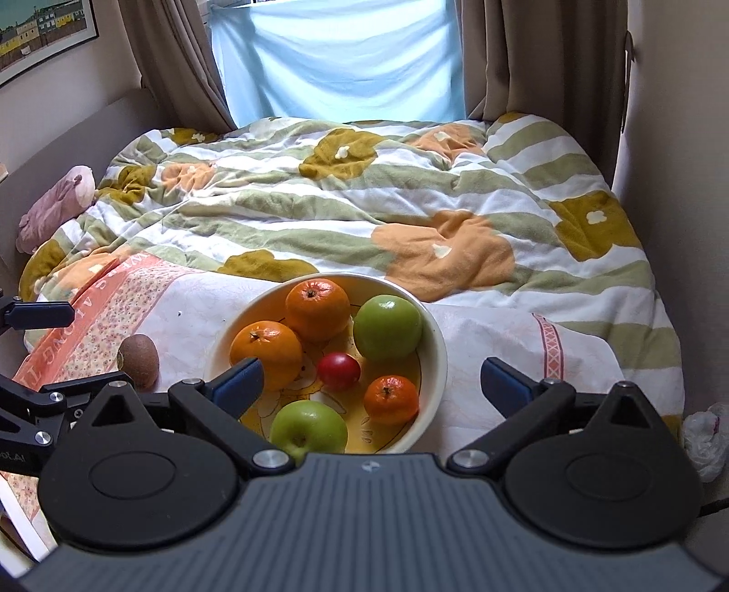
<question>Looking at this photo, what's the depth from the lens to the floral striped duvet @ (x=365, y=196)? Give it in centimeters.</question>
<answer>Approx. 78.9 centimeters.</answer>
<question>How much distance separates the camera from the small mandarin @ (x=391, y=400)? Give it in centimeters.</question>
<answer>Approx. 22.5 centimeters.</answer>
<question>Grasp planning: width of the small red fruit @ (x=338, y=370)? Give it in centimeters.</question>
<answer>Approx. 3.5 centimeters.</answer>
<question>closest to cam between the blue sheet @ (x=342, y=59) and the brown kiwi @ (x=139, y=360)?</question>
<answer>The brown kiwi.</answer>
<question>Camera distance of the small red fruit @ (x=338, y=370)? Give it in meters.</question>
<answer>Approx. 0.255 meters.</answer>
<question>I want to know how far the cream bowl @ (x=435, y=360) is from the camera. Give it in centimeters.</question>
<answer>Approx. 24.9 centimeters.</answer>
